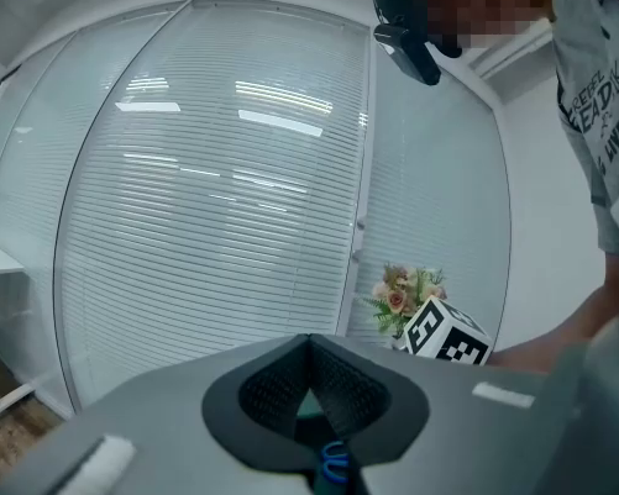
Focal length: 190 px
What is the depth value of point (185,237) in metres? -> 0.496 m
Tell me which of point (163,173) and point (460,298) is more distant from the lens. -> point (460,298)
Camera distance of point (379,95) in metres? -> 0.653 m
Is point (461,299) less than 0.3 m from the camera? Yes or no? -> no
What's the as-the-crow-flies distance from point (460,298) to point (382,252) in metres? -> 0.497 m
